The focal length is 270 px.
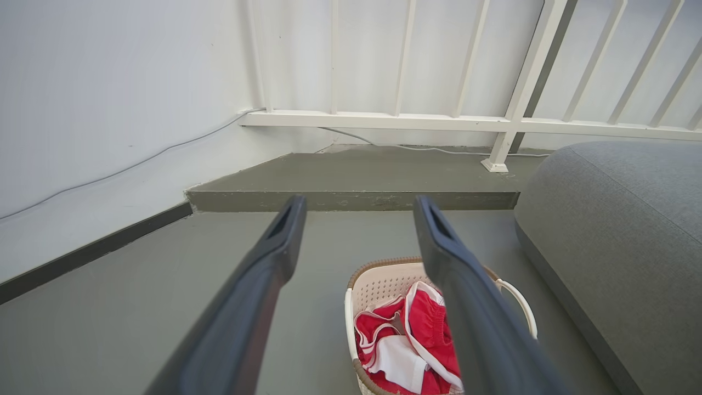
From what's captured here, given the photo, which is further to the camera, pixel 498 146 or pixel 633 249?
pixel 498 146

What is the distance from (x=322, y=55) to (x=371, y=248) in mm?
663

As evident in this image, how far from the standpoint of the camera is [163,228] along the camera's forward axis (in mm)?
748

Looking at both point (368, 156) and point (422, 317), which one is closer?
point (422, 317)

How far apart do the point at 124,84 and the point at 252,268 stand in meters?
0.710

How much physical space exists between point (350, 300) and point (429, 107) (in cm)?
89.3

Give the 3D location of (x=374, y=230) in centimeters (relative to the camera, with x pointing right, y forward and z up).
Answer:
(7.2, 78.1, -12.4)

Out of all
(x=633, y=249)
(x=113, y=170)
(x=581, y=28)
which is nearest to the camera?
(x=633, y=249)

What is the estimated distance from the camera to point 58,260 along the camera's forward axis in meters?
0.591

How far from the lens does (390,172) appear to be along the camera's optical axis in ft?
3.019

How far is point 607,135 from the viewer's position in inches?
36.20

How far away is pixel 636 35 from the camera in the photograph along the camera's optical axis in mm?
799

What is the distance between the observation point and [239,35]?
27.34 inches

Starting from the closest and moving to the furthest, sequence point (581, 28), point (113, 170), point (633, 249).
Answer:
1. point (633, 249)
2. point (113, 170)
3. point (581, 28)

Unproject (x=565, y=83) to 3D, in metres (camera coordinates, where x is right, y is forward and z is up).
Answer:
(0.827, 0.990, 0.401)

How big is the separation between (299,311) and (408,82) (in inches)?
34.43

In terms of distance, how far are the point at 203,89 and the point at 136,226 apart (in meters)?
0.405

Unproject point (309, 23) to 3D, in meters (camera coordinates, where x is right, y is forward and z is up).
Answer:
(-0.127, 0.828, 0.514)

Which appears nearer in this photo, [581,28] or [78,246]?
[78,246]

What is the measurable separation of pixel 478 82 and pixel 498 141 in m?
0.274

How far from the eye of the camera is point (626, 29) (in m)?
0.788

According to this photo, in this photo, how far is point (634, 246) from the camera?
40.1 centimetres

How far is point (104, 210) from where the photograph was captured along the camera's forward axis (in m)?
0.629
